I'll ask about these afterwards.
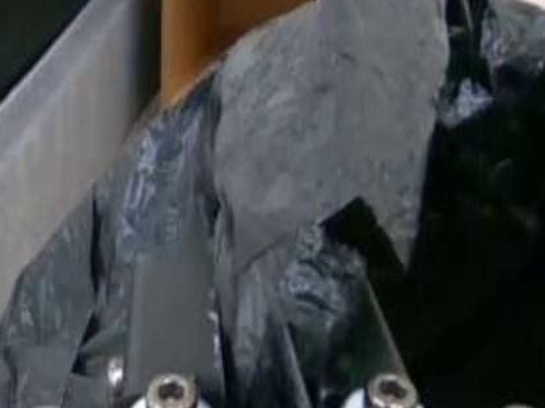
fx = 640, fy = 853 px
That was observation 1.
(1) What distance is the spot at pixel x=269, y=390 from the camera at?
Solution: I'd say 10.2 cm.
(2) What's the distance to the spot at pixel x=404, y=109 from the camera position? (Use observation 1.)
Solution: Looks like 13.5 cm.
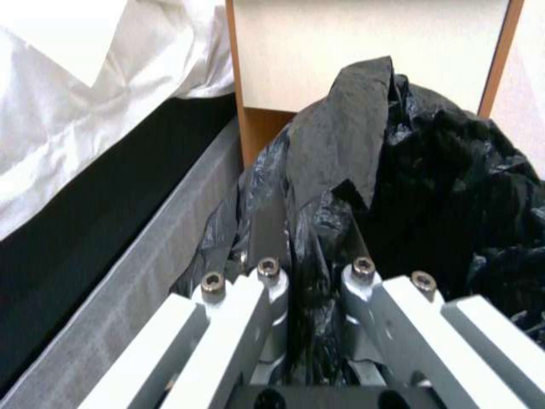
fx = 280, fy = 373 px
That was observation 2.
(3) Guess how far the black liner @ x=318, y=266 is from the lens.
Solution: Somewhere near 10.0 cm.
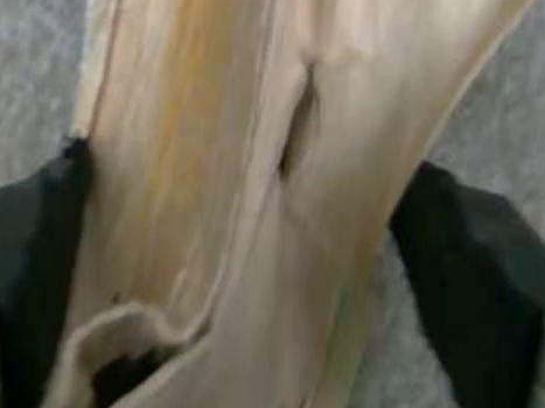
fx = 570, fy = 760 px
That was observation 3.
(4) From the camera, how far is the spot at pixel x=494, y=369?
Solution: The spot at pixel x=494, y=369 sits about 9.3 cm away.
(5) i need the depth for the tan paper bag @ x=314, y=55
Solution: Depth: 11.3 cm.
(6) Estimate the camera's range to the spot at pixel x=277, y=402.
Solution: About 11.8 cm.
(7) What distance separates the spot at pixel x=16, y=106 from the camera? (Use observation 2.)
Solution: I'd estimate 22.7 cm.
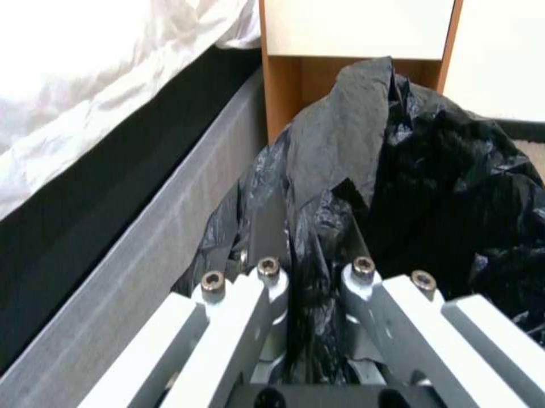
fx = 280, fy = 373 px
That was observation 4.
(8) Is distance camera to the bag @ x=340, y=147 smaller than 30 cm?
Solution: yes
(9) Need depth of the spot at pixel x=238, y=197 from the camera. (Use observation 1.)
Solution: Somewhere near 12.4 cm.
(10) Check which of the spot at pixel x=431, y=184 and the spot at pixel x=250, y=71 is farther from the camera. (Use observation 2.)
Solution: The spot at pixel x=250, y=71 is further.
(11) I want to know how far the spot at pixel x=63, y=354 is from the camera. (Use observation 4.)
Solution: Around 32.4 cm.
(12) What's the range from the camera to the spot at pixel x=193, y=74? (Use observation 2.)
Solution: About 45.5 cm.
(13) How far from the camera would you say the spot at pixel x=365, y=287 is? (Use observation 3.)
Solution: Looks like 12.6 cm.
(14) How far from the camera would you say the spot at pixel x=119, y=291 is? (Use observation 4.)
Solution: Maybe 38.9 cm.
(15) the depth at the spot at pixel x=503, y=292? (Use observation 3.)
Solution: About 9.2 cm.
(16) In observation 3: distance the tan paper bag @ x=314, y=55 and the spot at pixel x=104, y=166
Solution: Straight line: 4.7 cm.
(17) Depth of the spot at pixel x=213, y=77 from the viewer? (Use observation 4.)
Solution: Estimated at 59.8 cm.
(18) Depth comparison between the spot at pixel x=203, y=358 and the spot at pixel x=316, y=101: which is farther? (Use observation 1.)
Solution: The spot at pixel x=316, y=101 is more distant.
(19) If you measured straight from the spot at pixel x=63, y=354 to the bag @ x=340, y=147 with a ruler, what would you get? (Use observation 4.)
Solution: They're about 37.5 cm apart.
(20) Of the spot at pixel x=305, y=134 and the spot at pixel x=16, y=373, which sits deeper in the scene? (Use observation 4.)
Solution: the spot at pixel x=16, y=373
